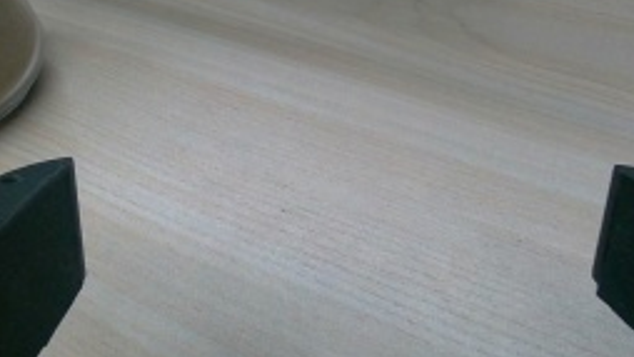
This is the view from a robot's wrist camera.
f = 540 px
depth at the spot at pixel (66, 71): 0.261 m
depth at the spot at pixel (151, 243): 0.200 m
depth at the spot at pixel (198, 168): 0.222 m
depth at the spot at pixel (126, 86): 0.254 m
depth at the spot at pixel (128, 210): 0.209 m
depth at the spot at pixel (540, 303): 0.185 m
the spot at pixel (433, 103) distance to camera: 0.244 m
real distance the spot at pixel (66, 71) to the spot at pixel (433, 103): 0.179 m
